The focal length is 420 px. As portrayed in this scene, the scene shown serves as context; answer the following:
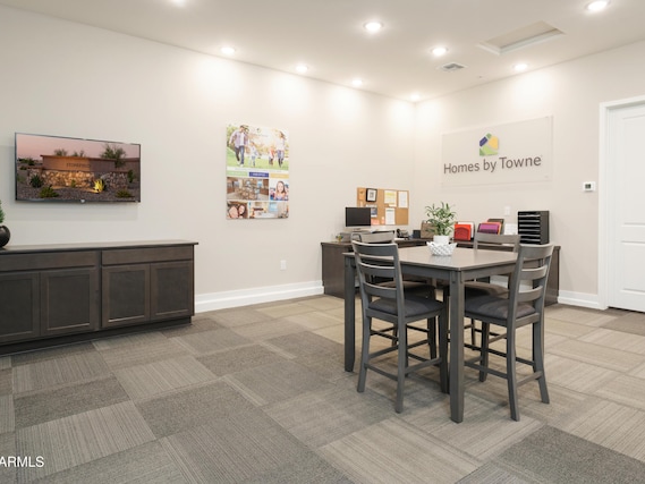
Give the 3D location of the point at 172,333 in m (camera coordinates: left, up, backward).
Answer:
(1.47, -0.90, -4.15)

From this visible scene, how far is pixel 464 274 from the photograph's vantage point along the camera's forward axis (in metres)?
2.37

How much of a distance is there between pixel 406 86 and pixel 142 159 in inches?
152

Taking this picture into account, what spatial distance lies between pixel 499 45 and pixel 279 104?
280cm

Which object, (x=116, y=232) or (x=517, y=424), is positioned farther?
(x=116, y=232)

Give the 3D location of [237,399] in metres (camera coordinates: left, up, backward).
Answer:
(0.54, -0.99, -2.66)

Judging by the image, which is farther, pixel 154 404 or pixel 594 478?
pixel 154 404

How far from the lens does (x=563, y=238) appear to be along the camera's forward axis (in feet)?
17.5

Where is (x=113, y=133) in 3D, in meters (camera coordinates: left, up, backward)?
(2.17, 1.13, -4.40)

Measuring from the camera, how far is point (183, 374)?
10.1 feet

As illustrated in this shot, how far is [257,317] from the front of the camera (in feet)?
15.5

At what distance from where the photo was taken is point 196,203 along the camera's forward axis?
4955 mm

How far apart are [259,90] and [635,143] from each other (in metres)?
4.51

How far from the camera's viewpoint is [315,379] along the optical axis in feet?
9.74

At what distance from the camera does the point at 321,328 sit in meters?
4.29

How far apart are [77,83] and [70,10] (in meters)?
0.64

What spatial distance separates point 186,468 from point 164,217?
3297mm

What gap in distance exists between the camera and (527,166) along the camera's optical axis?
5662mm

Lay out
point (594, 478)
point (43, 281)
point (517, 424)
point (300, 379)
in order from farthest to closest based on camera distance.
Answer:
point (43, 281) > point (300, 379) > point (517, 424) > point (594, 478)

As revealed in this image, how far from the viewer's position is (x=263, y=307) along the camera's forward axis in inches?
206

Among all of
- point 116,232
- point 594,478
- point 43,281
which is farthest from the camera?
point 116,232

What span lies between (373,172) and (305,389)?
4439 mm

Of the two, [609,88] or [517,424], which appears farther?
[609,88]
